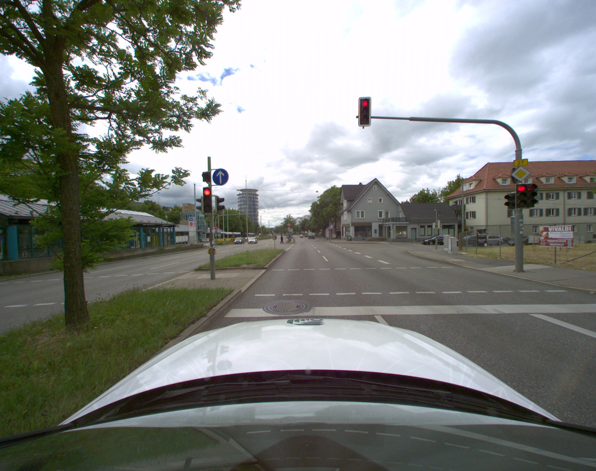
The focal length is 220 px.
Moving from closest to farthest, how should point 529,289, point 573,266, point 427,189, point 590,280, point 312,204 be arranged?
1. point 529,289
2. point 590,280
3. point 573,266
4. point 427,189
5. point 312,204

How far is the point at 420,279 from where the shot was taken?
738 cm

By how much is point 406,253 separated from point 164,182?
17109 mm

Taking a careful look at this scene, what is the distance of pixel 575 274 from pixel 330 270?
8076mm

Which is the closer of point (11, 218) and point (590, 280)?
point (590, 280)

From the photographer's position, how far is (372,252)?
59.9 feet

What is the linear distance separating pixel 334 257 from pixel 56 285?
1284cm

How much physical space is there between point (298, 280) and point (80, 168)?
5990 millimetres

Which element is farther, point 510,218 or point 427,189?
point 427,189

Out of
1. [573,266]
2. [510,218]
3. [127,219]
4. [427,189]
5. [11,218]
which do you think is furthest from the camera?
[427,189]

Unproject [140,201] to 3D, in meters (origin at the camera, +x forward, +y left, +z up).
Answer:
(3.59, 2.61, 0.52)

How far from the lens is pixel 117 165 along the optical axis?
3.29 meters

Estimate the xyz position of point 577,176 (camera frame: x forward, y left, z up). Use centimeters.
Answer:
(4107, -5065, 1055)

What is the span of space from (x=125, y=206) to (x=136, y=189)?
2.26 feet

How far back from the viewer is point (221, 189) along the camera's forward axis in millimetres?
7716

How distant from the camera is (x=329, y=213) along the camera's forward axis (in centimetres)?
5842

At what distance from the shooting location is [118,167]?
3344mm

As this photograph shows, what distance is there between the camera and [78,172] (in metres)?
2.94

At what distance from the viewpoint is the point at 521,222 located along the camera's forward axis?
39388 mm

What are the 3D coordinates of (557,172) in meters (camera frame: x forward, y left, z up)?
(41.76, -47.71, 11.40)

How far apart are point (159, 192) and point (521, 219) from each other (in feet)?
166

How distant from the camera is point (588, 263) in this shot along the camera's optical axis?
8.73m

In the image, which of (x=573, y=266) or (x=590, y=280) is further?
(x=573, y=266)
